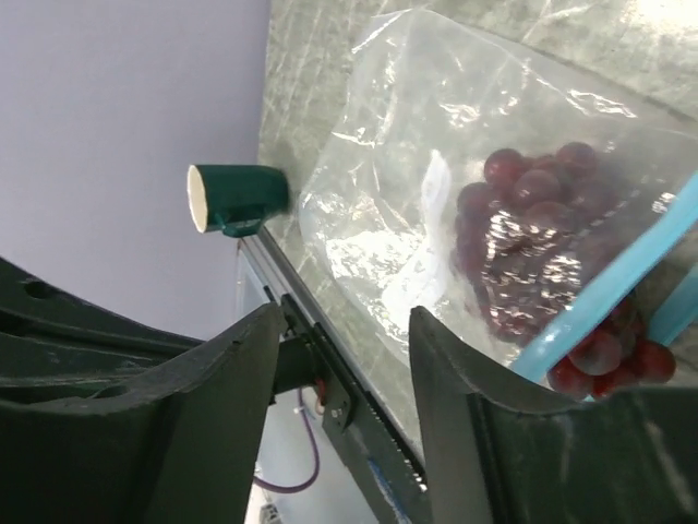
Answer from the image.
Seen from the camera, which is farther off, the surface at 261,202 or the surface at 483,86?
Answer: The surface at 261,202
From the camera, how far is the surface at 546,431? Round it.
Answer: 4 cm
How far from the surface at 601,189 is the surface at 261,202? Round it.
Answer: 42 cm
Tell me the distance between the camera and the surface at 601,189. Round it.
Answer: 19 cm
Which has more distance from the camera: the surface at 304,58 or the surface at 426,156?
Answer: The surface at 304,58
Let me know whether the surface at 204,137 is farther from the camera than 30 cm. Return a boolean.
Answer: True
